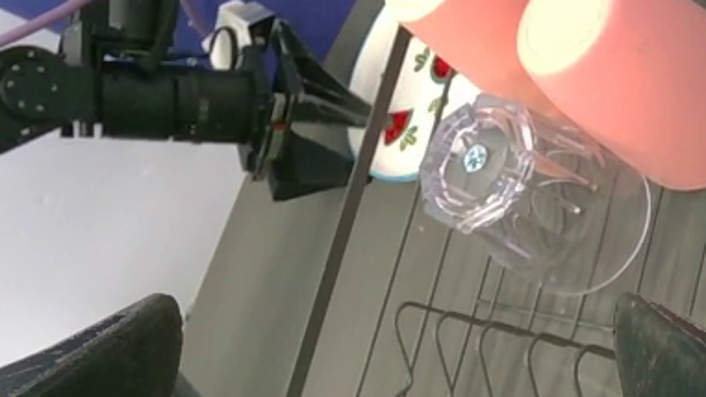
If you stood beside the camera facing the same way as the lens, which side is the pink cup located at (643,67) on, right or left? Right
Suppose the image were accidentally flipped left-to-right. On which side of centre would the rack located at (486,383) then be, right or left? Left
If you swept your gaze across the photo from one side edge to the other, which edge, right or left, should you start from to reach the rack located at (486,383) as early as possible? Right
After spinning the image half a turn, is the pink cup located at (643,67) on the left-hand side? Yes
